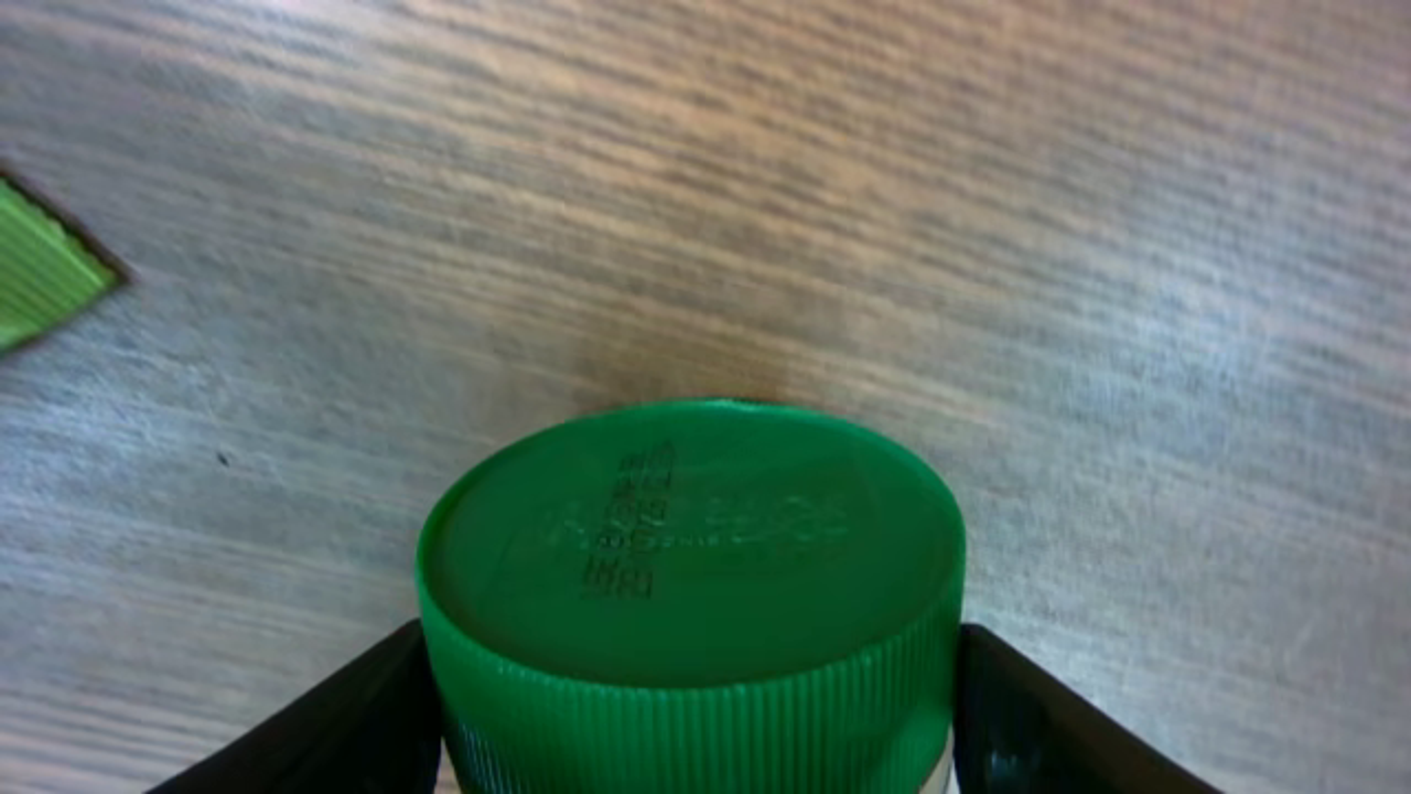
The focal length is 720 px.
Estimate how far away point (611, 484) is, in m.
0.096
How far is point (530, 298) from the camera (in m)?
0.114
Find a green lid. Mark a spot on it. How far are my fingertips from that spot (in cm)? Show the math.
Where the fingertips would meet: pixel (697, 657), depth ≈ 9.5 cm
Green lid: pixel (693, 561), depth ≈ 8.2 cm
Ahead = object depth − fingertip depth = 8.2 − 9.5 = -1.3 cm
Right of the fingertips ≈ 0.0 cm
Down from the fingertips ≈ -1.6 cm
Total distance = √(ahead² + right² + down²) = √((-1.3)² + 0.0² + (-1.6)²) = 2.1 cm
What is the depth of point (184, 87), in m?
0.102
